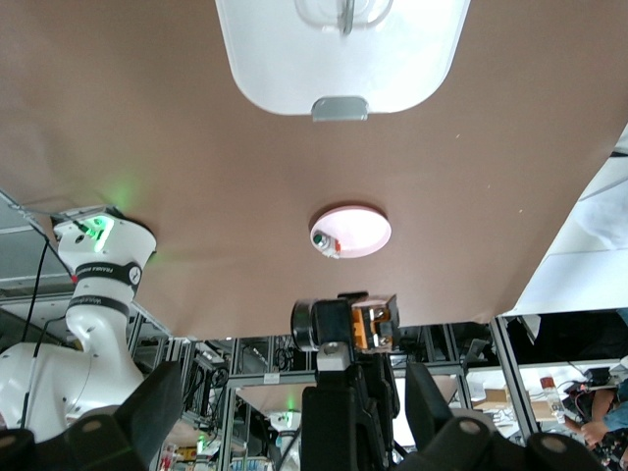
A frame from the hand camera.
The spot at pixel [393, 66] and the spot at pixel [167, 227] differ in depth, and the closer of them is the spot at pixel [393, 66].
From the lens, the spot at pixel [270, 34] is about 37.4cm away.
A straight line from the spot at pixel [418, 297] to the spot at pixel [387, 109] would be 85.3cm long.
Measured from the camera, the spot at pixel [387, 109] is 44.4cm away.
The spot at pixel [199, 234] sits 89.8cm from the camera.
